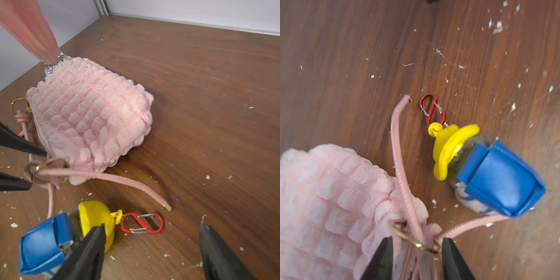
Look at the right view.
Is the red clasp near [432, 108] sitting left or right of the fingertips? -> Right.
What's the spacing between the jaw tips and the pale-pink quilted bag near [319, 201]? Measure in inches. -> Around 3.6 inches to the pale-pink quilted bag near [319, 201].
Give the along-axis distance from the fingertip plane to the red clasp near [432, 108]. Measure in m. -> About 0.117 metres, forward only.
